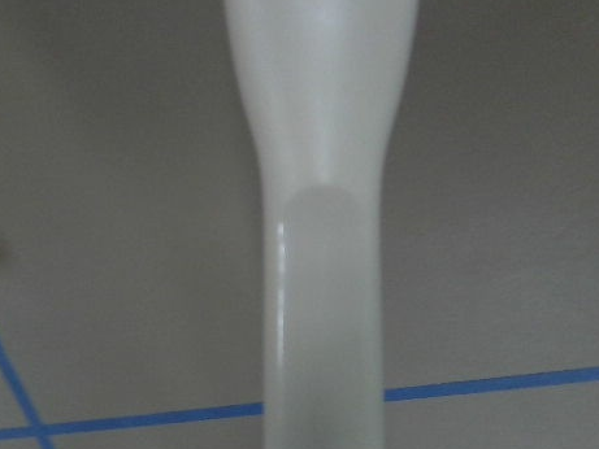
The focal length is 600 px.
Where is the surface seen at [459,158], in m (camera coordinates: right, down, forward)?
(0.078, -0.032, 0.301)

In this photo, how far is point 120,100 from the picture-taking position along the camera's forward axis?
11.59 inches

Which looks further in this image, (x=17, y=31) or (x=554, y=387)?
(x=554, y=387)

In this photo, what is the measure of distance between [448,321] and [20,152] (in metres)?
0.252

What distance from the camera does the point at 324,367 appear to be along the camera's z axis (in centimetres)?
12.6

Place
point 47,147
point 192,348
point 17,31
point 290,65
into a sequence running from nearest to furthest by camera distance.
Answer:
point 290,65, point 17,31, point 47,147, point 192,348

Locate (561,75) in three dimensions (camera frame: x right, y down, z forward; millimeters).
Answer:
(118, -67, 280)

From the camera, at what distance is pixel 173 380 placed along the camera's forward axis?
14.80 inches

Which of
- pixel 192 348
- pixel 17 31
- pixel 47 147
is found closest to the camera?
pixel 17 31

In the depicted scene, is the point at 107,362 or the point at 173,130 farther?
the point at 107,362

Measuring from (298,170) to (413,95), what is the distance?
16.9cm

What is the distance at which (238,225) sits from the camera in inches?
12.74

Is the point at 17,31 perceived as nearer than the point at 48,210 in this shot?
Yes

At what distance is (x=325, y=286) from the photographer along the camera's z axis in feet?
0.425

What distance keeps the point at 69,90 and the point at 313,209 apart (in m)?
0.209

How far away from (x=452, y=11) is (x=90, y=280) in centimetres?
24.0

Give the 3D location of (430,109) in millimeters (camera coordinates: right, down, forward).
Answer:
(62, -54, 290)

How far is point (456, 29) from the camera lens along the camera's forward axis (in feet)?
0.895

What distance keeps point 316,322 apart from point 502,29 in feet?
0.652

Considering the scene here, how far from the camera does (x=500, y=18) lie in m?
0.270

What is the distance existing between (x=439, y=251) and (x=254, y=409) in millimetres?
159

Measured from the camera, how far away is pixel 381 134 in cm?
14.3

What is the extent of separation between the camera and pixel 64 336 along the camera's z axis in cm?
36.4
